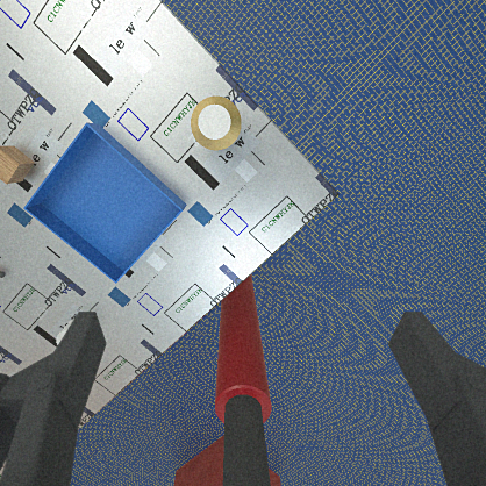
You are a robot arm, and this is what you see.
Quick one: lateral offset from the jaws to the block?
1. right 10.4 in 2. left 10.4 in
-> 2. left 10.4 in
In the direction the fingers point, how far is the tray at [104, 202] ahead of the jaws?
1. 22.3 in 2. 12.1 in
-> 2. 12.1 in
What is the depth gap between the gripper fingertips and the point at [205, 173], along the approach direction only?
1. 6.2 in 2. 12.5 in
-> 2. 12.5 in
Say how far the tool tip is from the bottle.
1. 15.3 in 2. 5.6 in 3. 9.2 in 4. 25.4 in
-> 3. 9.2 in
